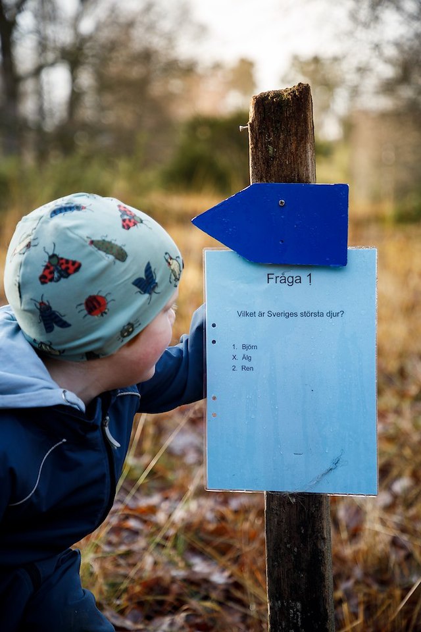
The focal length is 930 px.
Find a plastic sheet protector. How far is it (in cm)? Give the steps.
Location: (291, 374)
Edge pixels: (285, 266), (295, 491)
Size in the image = √((295 - 285)² + (491 - 266)²) = 225 px
Real size ≈ 27.8 cm
Distance from the camera = focal length · real size / size in the image = 930 · 27.8 / 225 = 114.9 cm
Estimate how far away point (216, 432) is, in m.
1.170
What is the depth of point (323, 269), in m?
1.142
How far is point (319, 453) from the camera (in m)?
1.154
